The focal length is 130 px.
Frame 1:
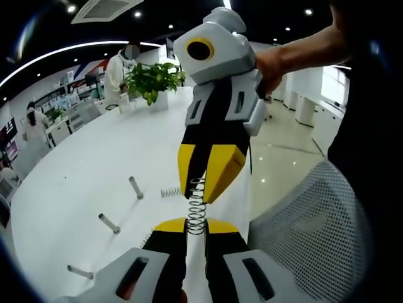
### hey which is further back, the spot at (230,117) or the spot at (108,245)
the spot at (108,245)

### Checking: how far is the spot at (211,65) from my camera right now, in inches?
4.4 inches

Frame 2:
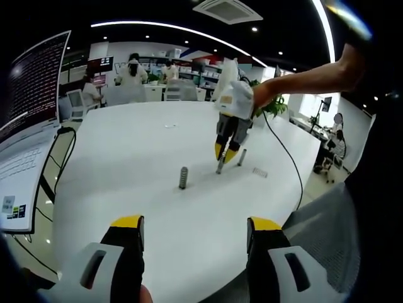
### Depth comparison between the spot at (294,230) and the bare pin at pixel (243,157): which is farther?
the bare pin at pixel (243,157)

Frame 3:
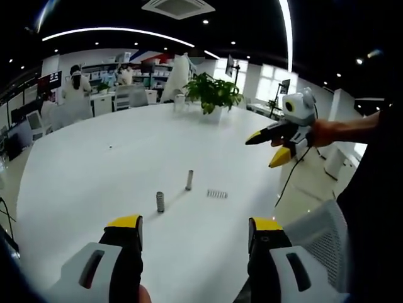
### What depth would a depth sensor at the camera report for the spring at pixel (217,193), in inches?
13.3 inches

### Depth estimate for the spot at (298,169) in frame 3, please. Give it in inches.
85.8 inches

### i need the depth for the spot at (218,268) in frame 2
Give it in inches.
6.4 inches

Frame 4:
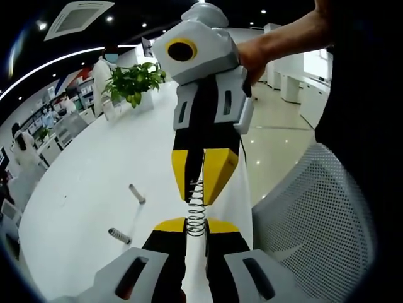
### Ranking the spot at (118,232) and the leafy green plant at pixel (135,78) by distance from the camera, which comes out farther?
the leafy green plant at pixel (135,78)

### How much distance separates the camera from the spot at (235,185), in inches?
10.8 inches

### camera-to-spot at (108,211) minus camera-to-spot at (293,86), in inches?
-80.6 inches

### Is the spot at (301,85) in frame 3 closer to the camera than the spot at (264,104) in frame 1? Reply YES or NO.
NO

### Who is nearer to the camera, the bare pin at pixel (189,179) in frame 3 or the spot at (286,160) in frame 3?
the spot at (286,160) in frame 3

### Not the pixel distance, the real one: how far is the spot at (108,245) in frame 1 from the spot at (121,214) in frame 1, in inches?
3.1 inches

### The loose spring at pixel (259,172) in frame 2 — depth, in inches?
16.1 inches

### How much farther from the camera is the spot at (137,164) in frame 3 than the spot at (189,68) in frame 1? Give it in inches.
10.5 inches

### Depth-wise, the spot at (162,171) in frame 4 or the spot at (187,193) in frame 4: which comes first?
the spot at (187,193) in frame 4

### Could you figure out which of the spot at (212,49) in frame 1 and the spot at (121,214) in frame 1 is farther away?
the spot at (121,214) in frame 1

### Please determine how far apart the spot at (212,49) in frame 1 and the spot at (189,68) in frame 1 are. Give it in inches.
1.6 inches

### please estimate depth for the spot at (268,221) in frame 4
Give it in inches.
7.3 inches

